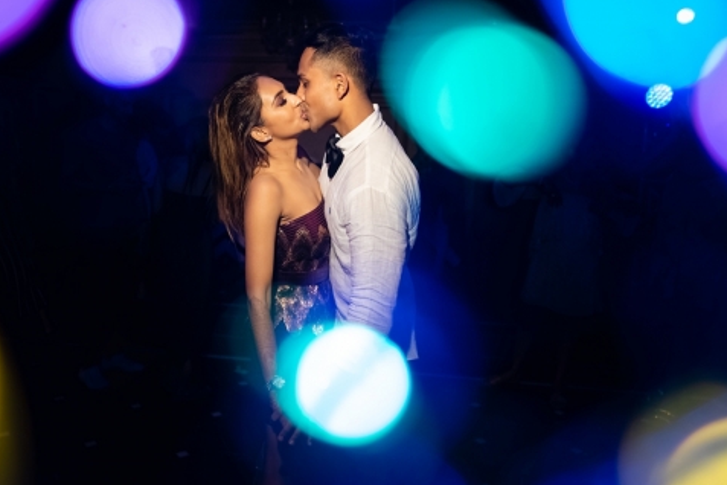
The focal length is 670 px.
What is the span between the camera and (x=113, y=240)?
4.92m

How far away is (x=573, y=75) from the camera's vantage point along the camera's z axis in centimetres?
649

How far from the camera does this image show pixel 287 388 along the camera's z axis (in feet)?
6.96

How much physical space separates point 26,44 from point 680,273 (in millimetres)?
6615

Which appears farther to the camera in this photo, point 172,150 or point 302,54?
point 172,150

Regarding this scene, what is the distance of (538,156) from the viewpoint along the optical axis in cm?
612

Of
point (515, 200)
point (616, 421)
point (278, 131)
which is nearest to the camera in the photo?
point (278, 131)

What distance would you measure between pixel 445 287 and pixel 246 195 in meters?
3.99

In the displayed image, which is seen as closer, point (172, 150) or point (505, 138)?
point (172, 150)

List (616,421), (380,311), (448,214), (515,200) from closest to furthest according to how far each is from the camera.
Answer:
(380,311) → (616,421) → (515,200) → (448,214)

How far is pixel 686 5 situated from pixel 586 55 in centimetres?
90

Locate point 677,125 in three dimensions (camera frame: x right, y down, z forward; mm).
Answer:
(2841, -1056, 6187)

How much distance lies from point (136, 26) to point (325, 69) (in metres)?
5.69

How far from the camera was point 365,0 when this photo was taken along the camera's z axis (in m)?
6.49

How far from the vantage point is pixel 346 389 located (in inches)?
77.3

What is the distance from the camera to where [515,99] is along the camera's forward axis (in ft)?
21.9

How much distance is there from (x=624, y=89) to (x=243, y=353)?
4.28 m

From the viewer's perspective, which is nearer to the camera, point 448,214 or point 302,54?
point 302,54

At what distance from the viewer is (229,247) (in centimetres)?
511

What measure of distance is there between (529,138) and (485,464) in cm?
385

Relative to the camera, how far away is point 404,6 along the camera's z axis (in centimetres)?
650

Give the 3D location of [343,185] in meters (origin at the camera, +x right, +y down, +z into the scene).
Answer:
(-0.06, -0.17, 1.97)

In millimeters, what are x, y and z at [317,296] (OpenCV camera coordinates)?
(-165, 195, 2394)
